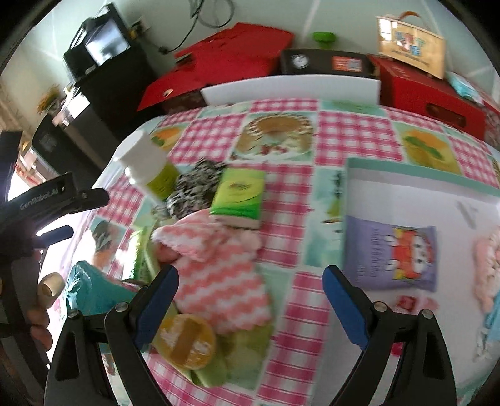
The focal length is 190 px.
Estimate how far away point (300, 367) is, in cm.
11.4
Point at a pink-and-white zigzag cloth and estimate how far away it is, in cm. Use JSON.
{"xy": [219, 269], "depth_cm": 16.1}
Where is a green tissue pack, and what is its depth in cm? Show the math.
Location: (239, 194)
Endpoints: (215, 194), (262, 200)
Span in pixels = √((262 - 215)² + (200 - 194)²) = 47 px
Actual span ≈ 4.9 cm
Distance = focal length × actual span / span in pixels = 190 × 4.9 / 47 = 19.8 cm
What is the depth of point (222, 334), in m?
0.142
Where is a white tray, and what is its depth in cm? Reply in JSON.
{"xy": [406, 194], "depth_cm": 15.6}
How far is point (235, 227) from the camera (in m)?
0.193
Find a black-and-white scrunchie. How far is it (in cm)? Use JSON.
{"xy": [194, 184], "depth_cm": 20.8}
